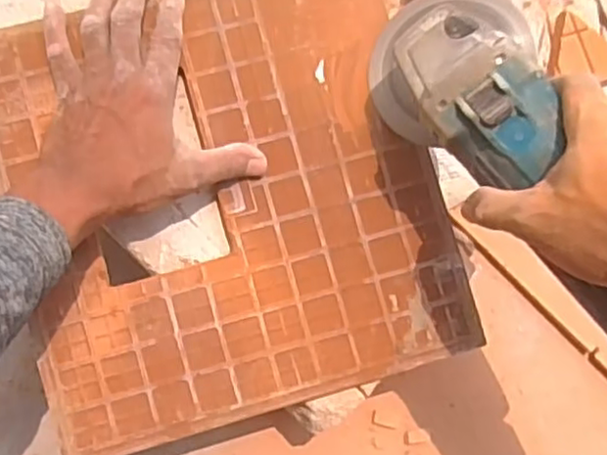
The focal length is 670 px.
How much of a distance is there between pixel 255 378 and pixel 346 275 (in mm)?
94

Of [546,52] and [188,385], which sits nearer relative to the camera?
[188,385]

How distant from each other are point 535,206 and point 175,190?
0.205m

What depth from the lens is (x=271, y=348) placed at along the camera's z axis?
0.452 m

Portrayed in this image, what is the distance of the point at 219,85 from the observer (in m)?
0.463

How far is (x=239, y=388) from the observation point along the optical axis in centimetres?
44.5

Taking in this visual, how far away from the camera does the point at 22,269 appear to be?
13.16 inches

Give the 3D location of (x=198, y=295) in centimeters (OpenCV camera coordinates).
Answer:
(-7.2, 4.6, 44.6)

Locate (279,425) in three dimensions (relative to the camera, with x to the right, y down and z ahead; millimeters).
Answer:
(-22, 166, 560)

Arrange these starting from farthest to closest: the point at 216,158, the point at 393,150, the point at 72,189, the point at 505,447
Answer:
the point at 505,447 > the point at 393,150 > the point at 216,158 > the point at 72,189

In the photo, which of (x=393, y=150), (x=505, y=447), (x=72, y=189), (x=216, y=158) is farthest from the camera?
(x=505, y=447)

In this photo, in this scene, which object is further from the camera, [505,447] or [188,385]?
[505,447]

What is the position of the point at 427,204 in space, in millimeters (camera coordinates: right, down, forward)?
(84, -16, 486)

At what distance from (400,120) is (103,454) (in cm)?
30.7

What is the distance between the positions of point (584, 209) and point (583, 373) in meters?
0.329

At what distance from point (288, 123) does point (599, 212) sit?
211 millimetres

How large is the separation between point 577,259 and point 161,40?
0.277 metres

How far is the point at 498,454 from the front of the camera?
0.606 m

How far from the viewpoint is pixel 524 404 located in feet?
2.018

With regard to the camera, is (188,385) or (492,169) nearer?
(492,169)

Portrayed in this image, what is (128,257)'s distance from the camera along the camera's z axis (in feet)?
1.487

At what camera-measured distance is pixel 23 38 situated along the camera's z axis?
17.14 inches

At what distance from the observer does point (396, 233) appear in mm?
480
